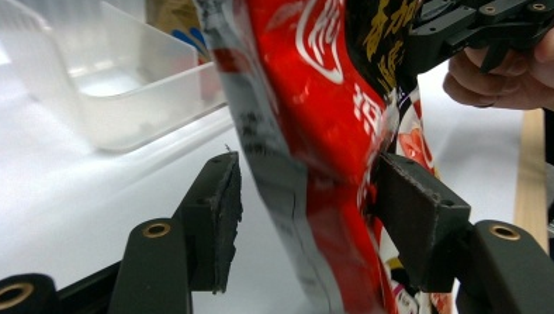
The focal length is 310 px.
How far does the camera sit from the surface at <58, 110> (centimeters)? 22.6
I want to know how far the surface at <66, 100> is from the camera. Measure in centimeters. 19.8
The surface at <527, 66> or the surface at <198, 233>, farther from camera? surface at <527, 66>
camera-to-surface at <274, 278> minus camera-to-surface at <227, 262> (centimeters)? 9.0
From the surface at <274, 278>, how far is the surface at <58, 110> (centimeters)? 19.8
